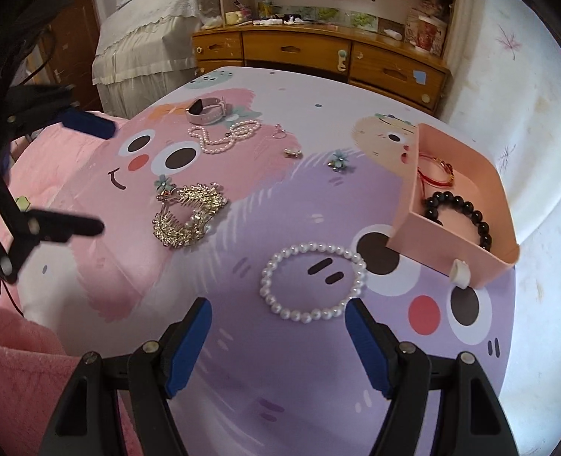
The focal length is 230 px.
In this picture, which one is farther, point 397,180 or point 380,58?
point 380,58

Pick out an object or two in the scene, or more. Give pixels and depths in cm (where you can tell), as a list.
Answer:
- black bead bracelet [462,208]
- pink box [502,191]
- pearl bracelet [312,282]
- pearl necklace [223,136]
- red cord bracelet [436,173]
- wooden dresser [315,54]: 68.0 cm

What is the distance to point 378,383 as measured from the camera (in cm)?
6.2

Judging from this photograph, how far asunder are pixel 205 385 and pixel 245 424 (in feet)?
0.128

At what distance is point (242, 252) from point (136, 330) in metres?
0.112

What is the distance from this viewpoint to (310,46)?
0.664m

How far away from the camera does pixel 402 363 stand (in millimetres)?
61

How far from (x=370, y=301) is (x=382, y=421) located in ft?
0.311

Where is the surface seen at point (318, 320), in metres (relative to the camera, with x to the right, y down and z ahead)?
(0.027, 0.065, 0.151)

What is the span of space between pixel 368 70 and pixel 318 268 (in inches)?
31.64

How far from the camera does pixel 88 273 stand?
0.561 ft

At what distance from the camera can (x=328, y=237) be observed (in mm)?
189

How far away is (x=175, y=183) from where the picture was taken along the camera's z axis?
0.231 m

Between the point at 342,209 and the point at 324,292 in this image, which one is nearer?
the point at 324,292

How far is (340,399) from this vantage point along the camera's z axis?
0.389ft

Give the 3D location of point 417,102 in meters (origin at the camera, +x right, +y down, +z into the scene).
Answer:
(0.480, -0.452, 0.614)

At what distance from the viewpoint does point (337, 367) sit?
0.132 m

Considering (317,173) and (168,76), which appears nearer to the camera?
(317,173)
